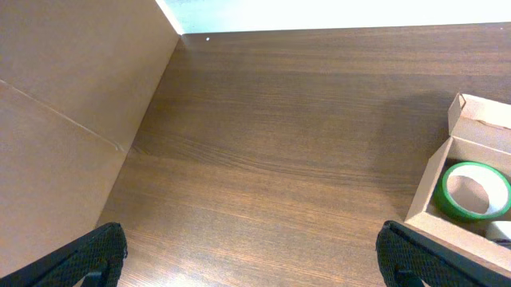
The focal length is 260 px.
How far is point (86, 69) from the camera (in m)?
0.56
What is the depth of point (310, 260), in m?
0.47
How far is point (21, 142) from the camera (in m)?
0.46
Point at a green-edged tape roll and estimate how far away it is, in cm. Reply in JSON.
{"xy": [474, 171], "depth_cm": 42.6}
